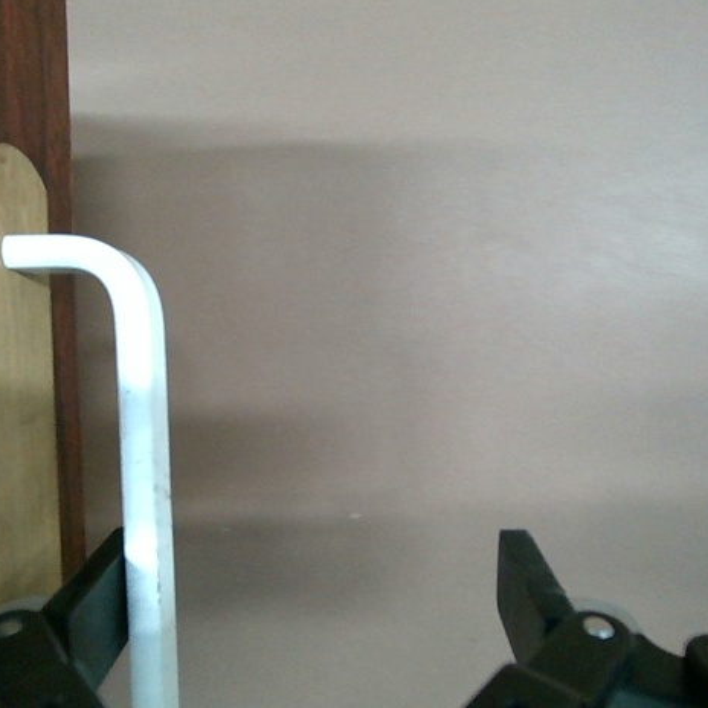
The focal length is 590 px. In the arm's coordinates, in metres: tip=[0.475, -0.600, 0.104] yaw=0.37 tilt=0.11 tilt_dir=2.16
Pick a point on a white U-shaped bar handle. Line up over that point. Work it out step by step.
White U-shaped bar handle: at (142, 435)
Spot straight below the gripper: (347, 490)
Error right in the picture ≈ -0.036 m
Error up in the picture ≈ 0.043 m
Picture right, in the arm's axes = (cos(yaw), sin(yaw)) = (cos(0.37), sin(0.37)) = (0.932, 0.362)
Picture up, in the arm's axes = (-sin(yaw), cos(yaw)) = (-0.362, 0.932)
Move = error right · picture right + error up · picture up = -0.036 · (0.932, 0.362) + 0.043 · (-0.362, 0.932) = (-0.049, 0.027) m
Target = tip + move = (0.475, -0.600) + (-0.049, 0.027) = (0.426, -0.573) m
Distance to move = √((-0.049)² + 0.027²) = 0.056 m
Lined up before moving (within 0.02 m)? 0.056 ≥ 0.02, so no
